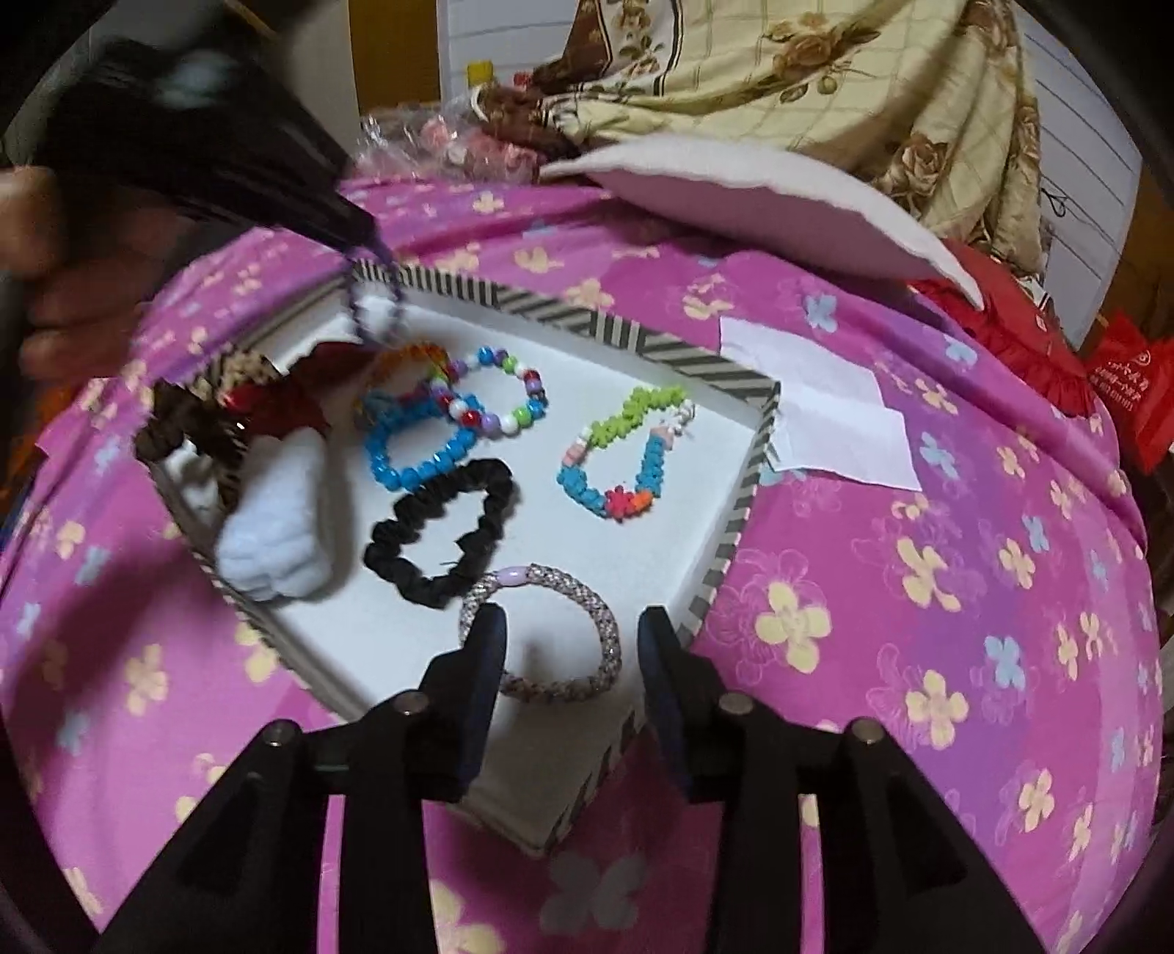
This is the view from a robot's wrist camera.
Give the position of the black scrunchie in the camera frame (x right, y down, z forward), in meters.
(-0.035, -0.012, 0.193)
